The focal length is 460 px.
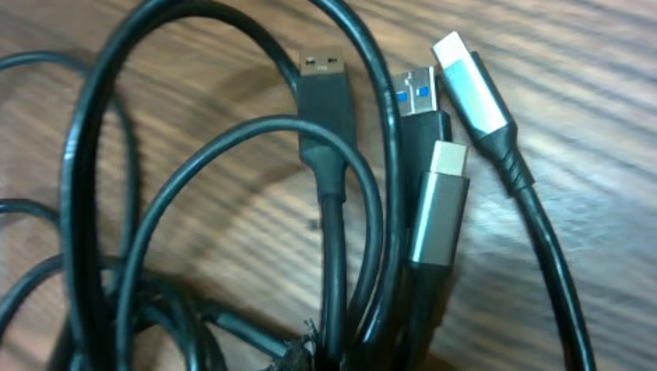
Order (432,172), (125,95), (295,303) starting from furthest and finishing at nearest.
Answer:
(125,95) > (295,303) > (432,172)

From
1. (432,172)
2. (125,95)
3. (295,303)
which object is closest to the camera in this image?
(432,172)

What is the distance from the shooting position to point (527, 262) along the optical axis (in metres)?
0.11

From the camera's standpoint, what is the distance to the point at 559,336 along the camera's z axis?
105mm

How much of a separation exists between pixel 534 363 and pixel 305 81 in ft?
0.30

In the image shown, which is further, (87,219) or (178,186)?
(178,186)

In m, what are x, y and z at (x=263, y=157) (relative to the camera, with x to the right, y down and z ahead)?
(-0.020, -0.008, 0.139)

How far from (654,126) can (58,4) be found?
0.676ft

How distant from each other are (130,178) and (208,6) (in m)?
0.06

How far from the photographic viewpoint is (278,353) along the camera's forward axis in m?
0.12

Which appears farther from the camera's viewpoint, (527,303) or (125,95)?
(125,95)

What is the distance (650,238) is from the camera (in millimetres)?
104

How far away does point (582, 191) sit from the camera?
0.362 ft

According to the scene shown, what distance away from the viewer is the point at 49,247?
0.16 m

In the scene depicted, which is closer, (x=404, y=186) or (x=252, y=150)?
(x=404, y=186)

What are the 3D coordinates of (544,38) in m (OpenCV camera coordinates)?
(0.058, -0.039, 0.121)

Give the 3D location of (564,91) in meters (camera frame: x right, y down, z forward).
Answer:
(0.061, -0.024, 0.117)

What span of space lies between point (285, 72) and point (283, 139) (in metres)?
0.02

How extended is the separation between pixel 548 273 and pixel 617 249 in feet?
0.06

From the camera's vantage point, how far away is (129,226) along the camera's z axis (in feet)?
0.48

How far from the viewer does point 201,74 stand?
0.15 metres

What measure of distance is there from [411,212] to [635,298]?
0.182ft

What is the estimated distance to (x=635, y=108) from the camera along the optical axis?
111 mm
